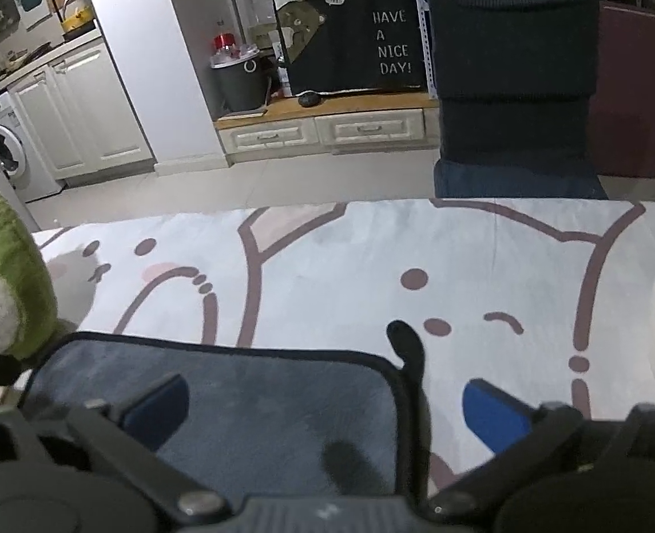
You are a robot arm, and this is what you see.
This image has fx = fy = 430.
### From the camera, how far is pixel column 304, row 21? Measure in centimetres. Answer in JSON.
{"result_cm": 159.4}

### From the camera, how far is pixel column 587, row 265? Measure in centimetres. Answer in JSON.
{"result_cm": 26.8}

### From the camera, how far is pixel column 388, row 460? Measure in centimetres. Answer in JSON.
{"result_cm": 19.3}

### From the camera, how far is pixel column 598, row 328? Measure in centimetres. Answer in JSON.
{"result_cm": 23.0}

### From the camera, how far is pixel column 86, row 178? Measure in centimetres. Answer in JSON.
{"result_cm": 234.1}

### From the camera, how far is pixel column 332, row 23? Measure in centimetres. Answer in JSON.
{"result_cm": 157.7}

